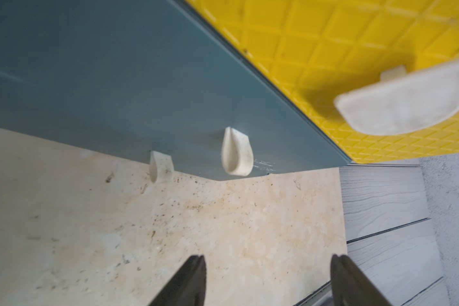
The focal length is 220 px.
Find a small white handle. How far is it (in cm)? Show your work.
Position in the image: (236, 152)
Opposite edges: (221, 151), (252, 151)
Span in pixels = 252 - 221 = 31 px
Real span ≈ 1.6 cm
Depth = focal length × real span / span in pixels = 220 × 1.6 / 31 = 11.4 cm
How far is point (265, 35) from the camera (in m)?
0.06
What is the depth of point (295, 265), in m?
0.37
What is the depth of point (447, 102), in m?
0.06
